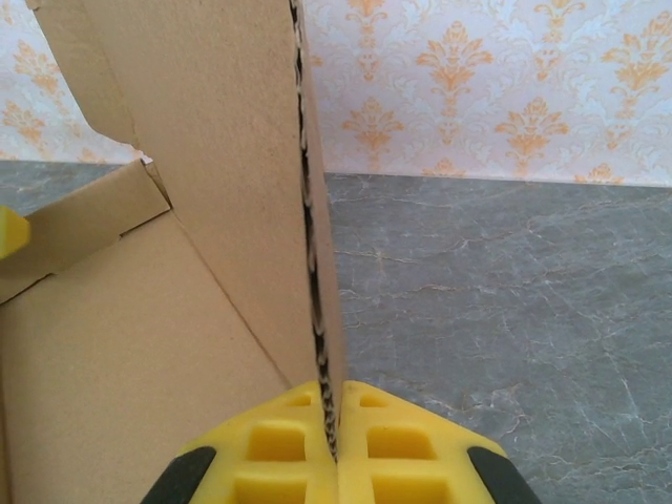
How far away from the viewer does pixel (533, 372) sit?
The range from the camera to pixel (533, 372) is 24 cm.
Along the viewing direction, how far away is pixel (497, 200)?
Measured from the camera, pixel (497, 200) is 35 cm away.
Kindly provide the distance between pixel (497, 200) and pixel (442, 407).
Measured point to point, pixel (497, 200) and pixel (442, 407) are 20 cm apart.
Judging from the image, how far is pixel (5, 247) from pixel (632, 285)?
Straight-line distance, pixel (5, 247) to pixel (632, 285): 41 cm.
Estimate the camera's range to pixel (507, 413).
Measured from the camera, pixel (507, 413) is 23 cm away.
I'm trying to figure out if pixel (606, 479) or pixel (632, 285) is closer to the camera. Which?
Comparing how far pixel (606, 479) and pixel (632, 285) are from the camera, the nearer is pixel (606, 479).
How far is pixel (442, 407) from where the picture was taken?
The camera is separated from pixel (442, 407) by 23 cm.
